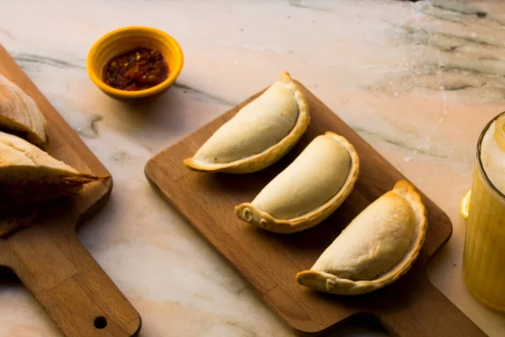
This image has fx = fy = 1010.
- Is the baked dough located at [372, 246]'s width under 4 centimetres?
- nope
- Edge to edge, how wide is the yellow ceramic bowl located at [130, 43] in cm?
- 9.2 centimetres
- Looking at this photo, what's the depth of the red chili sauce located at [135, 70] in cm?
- 95.3 centimetres
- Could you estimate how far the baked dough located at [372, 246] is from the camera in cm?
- 82.0 centimetres
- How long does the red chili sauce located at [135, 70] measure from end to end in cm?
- 6.1 centimetres
